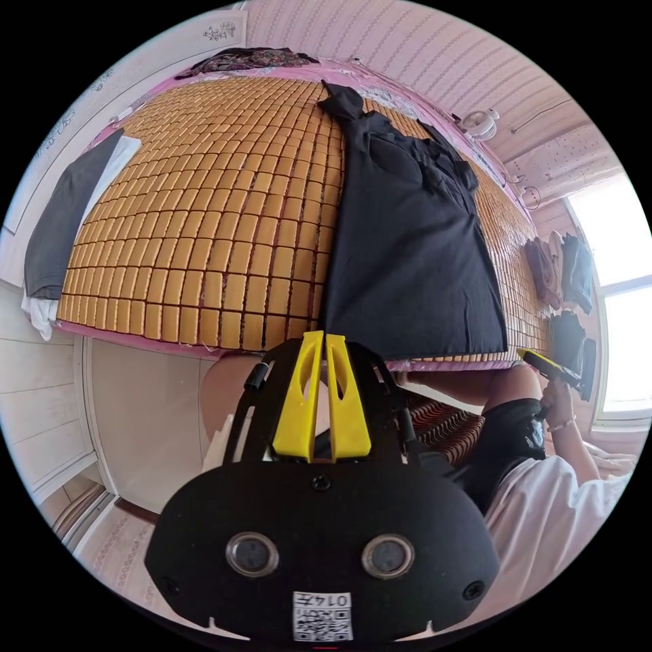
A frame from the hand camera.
For this image, determine the depth of the surface at (483, 243). (Unit: cm) Round it. Don't use digits. Answer: Forty-six centimetres
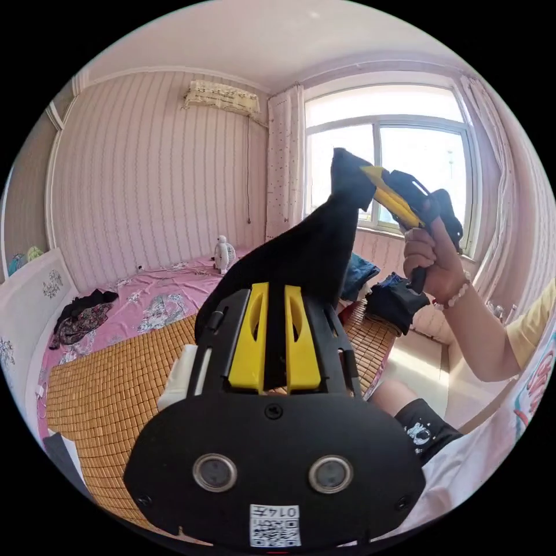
For this image, determine the depth of the surface at (141, 262). (Unit: cm) Round it. Don't use digits. Answer: One hundred sixty-two centimetres
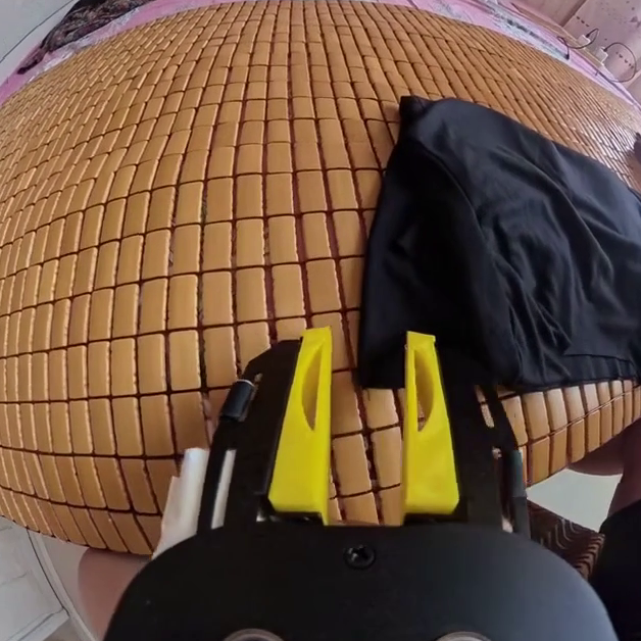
For this image, determine the depth of the surface at (372, 391). (Unit: cm) Round it. Don't use digits. Answer: Twenty-four centimetres
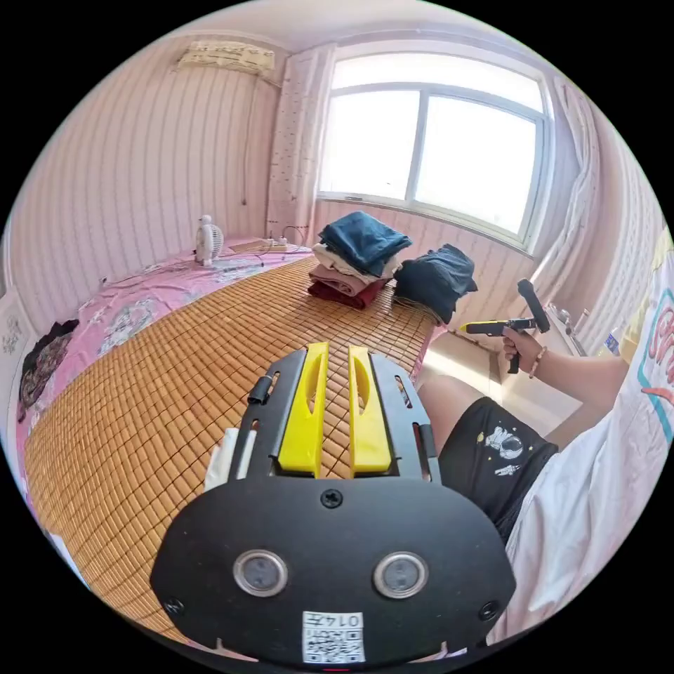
For this image, determine the depth of the surface at (185, 271). (Unit: cm) Round it. Don't use digits. Answer: One hundred thirty-two centimetres
